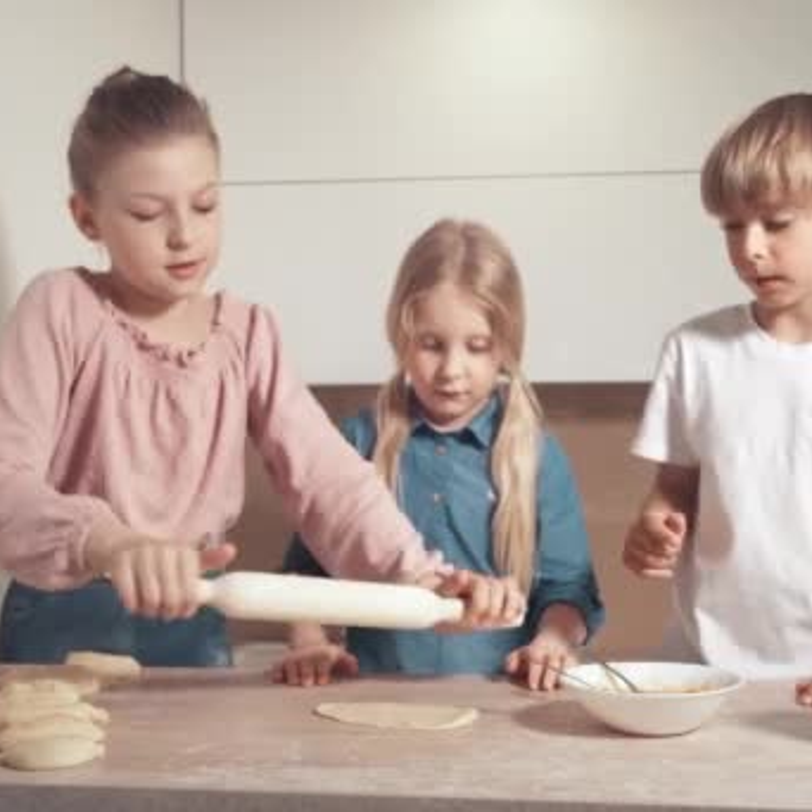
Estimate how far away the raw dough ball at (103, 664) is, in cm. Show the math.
Opposite edges: (64, 662), (142, 671)
Real size ≈ 6.3 cm
Size in pixels = √((142 − 64)² + (671 − 662)²) = 79 px
Focal length ≈ 1350 px
Depth = focal length × real size ÷ size in pixels = 1350 × 6.3 ÷ 79 = 107.7 cm
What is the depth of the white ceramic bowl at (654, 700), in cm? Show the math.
Opposite edges: (561, 684), (741, 684)
Real size ≈ 11.6 cm
Size in pixels = 741 − 561 = 180 px
Depth = focal length × real size ÷ size in pixels = 1350 × 11.6 ÷ 180 = 87.0 cm
